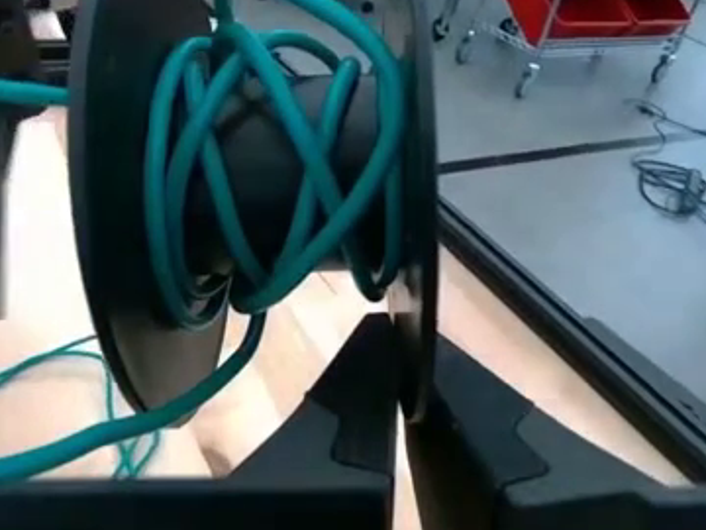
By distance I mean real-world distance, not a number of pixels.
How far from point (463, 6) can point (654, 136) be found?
1276 millimetres

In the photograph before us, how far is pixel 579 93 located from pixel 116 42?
11.203 feet

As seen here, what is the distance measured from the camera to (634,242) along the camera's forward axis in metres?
2.10

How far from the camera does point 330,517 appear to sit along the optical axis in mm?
35

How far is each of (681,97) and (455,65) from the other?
1.31 meters

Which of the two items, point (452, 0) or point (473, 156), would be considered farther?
point (452, 0)

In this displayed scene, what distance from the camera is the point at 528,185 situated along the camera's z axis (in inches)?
89.89

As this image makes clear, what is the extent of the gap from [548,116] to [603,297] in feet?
4.25

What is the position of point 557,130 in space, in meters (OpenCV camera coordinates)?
(0.892, -0.589, 2.754)

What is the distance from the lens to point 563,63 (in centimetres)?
351.2

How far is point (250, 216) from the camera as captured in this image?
0.10m

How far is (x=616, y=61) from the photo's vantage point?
12.174ft

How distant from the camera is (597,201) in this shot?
2.28 meters

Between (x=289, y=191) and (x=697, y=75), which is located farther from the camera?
(x=697, y=75)

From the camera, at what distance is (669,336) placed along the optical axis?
173.8 centimetres

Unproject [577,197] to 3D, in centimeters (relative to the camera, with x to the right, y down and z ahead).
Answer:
(80.6, -24.6, 228.5)

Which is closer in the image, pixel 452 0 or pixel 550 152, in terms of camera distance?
pixel 550 152
